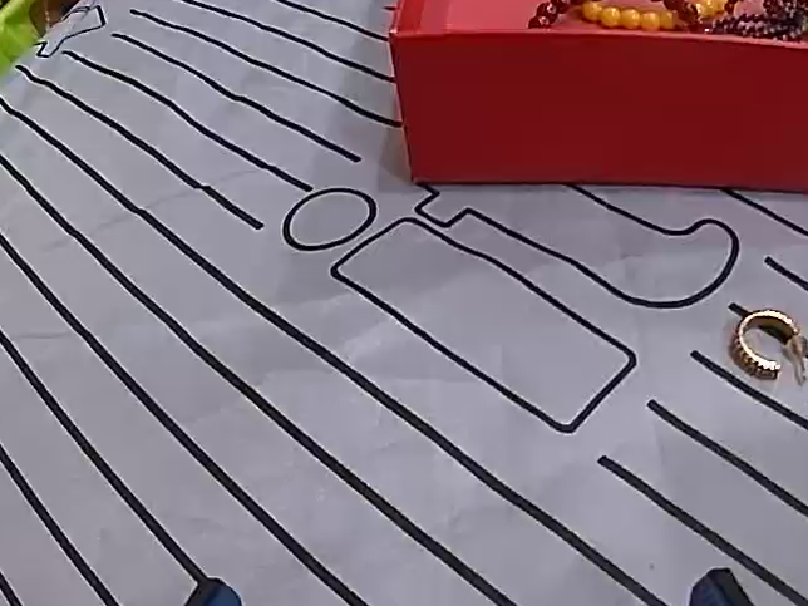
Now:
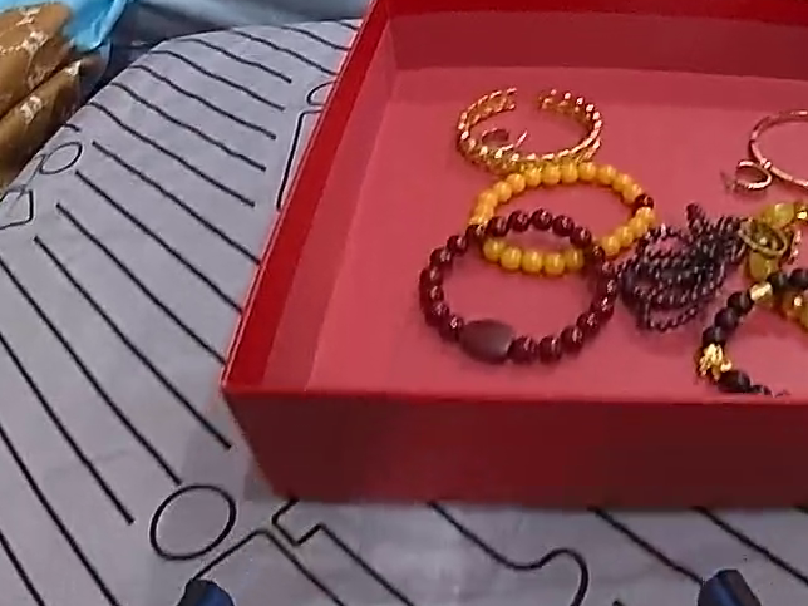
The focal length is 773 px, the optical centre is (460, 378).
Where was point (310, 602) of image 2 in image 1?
[471, 269]
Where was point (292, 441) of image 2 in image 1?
[454, 103]
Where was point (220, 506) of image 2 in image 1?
[357, 203]
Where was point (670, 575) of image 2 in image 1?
out of view
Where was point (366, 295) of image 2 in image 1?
hidden
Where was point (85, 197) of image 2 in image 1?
[161, 2]
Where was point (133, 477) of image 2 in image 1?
[256, 191]
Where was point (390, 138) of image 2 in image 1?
out of view
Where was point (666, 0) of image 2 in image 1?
out of view
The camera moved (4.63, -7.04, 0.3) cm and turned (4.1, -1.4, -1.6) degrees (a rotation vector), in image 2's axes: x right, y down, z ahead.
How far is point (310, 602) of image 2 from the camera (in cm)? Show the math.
Same point in image 1: (471, 269)
Lens distortion: too large to triangulate
Depth by eye ≈ 19.0 cm
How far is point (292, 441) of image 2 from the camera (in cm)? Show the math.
Same point in image 1: (454, 103)
Lens distortion: too large to triangulate
Depth by eye ≈ 18.6 cm
